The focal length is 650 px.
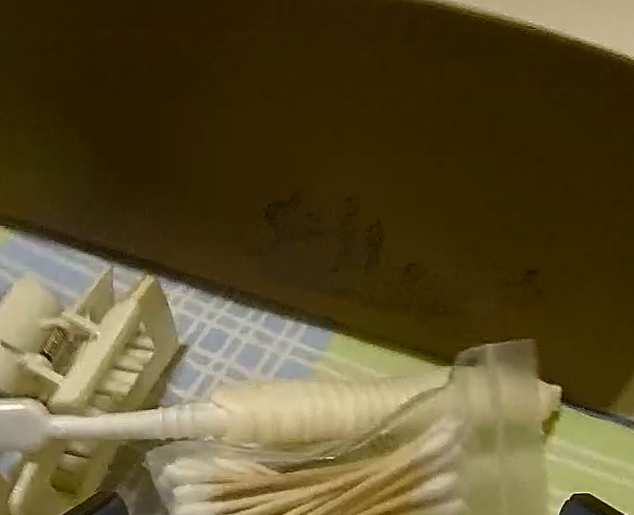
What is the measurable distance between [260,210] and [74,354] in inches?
2.77

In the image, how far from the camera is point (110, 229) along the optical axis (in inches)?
9.25

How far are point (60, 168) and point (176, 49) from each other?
0.08 meters

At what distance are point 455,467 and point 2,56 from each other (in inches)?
7.33

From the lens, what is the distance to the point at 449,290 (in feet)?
0.63

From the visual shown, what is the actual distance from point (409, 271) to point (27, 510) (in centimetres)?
12.5

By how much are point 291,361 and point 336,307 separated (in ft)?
0.08

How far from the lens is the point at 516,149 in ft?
0.49

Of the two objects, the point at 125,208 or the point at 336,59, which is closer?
the point at 336,59

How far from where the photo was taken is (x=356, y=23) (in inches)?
5.70

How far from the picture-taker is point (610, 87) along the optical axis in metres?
0.13

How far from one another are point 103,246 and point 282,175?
0.309ft

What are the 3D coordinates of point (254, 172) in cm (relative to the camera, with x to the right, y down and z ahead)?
(-1.8, -2.5, 18.9)

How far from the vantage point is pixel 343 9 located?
14.4cm

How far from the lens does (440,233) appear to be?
0.18 metres

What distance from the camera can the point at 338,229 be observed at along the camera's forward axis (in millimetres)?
192

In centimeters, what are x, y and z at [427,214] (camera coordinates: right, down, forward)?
(2.9, -1.2, 17.5)

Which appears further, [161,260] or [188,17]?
[161,260]

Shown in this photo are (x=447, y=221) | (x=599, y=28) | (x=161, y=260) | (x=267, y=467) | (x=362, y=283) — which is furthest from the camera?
(x=599, y=28)

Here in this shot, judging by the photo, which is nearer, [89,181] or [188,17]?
[188,17]

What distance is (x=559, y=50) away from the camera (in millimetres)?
130

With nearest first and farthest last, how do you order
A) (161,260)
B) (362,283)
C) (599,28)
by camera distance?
(362,283), (161,260), (599,28)

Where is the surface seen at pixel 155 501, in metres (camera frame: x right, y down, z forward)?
(-0.047, 0.069, 0.177)
